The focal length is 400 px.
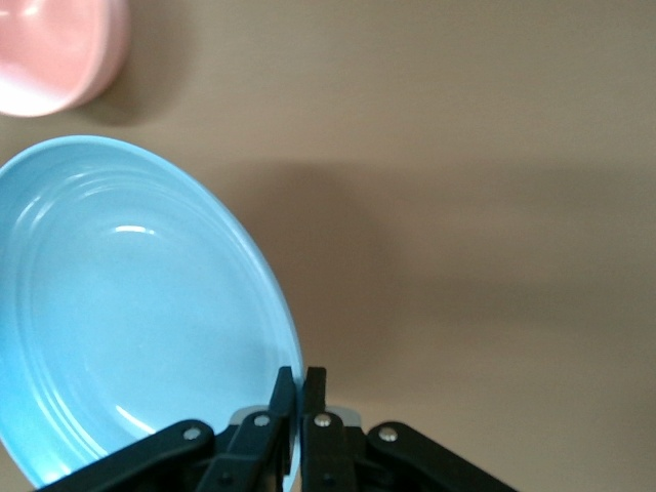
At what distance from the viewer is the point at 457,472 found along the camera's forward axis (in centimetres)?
9.4

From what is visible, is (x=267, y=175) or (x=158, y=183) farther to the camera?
(x=267, y=175)

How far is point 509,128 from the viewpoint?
0.270 m

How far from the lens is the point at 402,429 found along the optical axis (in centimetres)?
11.0

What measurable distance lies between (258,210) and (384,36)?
0.155 meters

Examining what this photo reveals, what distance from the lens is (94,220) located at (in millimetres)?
165

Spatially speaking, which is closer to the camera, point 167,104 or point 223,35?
point 223,35

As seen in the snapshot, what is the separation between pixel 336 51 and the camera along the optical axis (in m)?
0.272

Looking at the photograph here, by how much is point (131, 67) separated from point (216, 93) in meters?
0.069

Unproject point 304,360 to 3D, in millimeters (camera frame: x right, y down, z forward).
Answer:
(-23, 101, 354)

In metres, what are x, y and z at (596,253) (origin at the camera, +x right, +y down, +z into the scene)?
(0.193, 0.004, 0.286)

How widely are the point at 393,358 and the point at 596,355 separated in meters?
0.160

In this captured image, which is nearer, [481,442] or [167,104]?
[167,104]

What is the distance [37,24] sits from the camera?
0.934ft

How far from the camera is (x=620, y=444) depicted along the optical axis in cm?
33.3

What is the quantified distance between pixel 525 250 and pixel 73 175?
0.284m

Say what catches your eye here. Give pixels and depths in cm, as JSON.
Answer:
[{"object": "blue dish", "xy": [133, 308], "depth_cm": 17.3}]

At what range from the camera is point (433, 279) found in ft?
1.021
